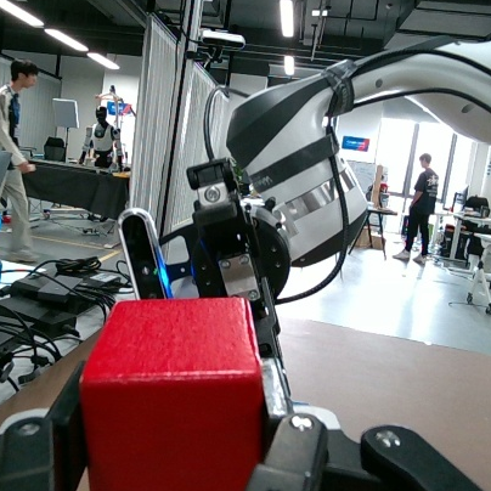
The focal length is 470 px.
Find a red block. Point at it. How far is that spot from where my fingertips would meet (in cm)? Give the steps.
Where the fingertips would meet: at (179, 384), depth ≈ 16.4 cm
Red block: at (171, 382), depth ≈ 12.5 cm
Ahead = object depth - fingertip depth = 12.5 - 16.4 = -3.9 cm
Right of the fingertips ≈ 0.0 cm
Down from the fingertips ≈ -1.5 cm
Straight-line distance = √(ahead² + right² + down²) = √((-3.9)² + 0.0² + (-1.5)²) = 4.2 cm
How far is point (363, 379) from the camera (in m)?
1.027
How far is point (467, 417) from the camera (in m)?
0.906
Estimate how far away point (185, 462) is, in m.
0.128
